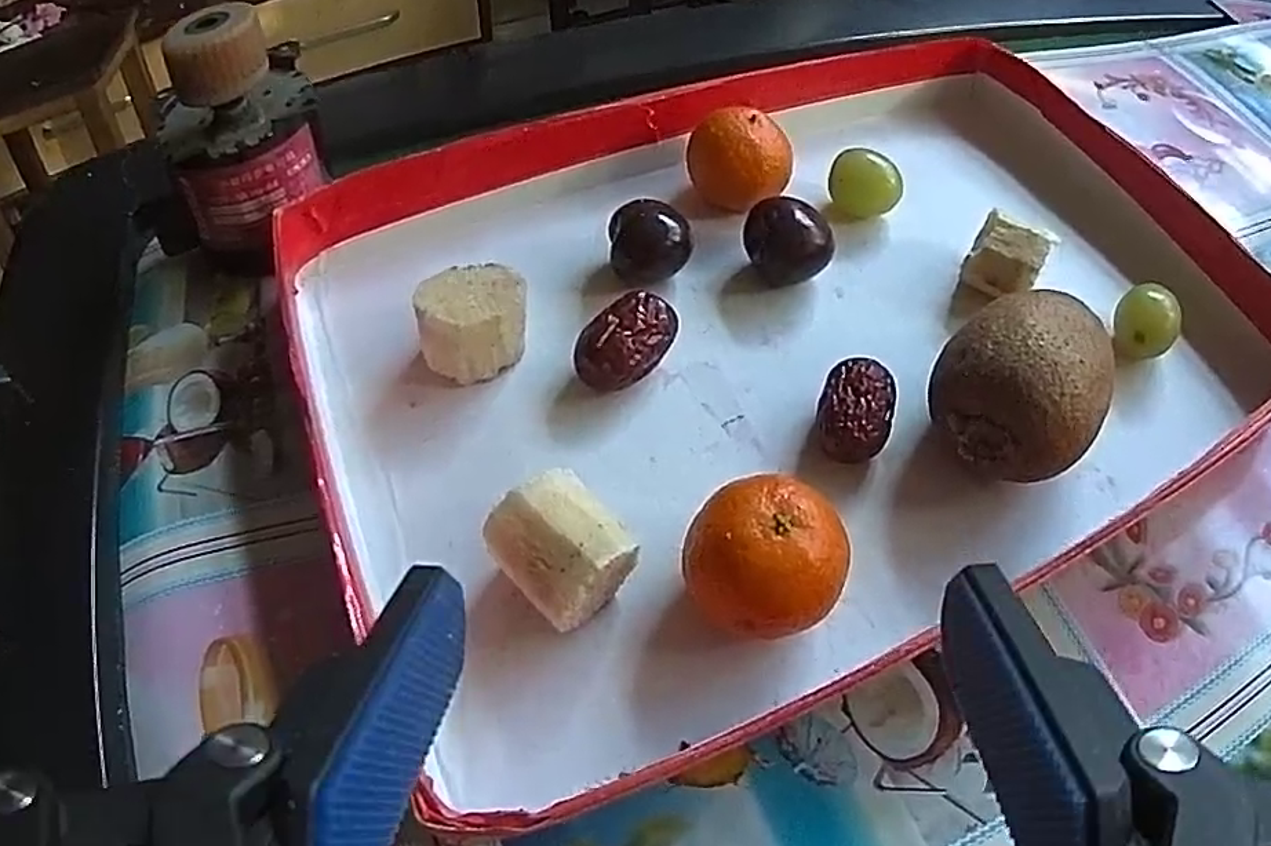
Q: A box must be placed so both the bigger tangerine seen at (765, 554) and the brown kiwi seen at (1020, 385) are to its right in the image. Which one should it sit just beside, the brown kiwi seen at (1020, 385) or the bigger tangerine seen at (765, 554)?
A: The bigger tangerine
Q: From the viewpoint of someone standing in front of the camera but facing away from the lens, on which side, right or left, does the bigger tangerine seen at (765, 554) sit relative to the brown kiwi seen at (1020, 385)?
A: Left
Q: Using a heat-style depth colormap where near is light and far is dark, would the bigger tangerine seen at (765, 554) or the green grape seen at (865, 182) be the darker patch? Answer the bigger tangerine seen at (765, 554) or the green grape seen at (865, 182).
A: The green grape
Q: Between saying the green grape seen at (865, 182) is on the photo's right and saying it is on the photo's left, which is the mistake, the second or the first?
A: The second
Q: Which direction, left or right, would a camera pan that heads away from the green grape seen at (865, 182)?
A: Left
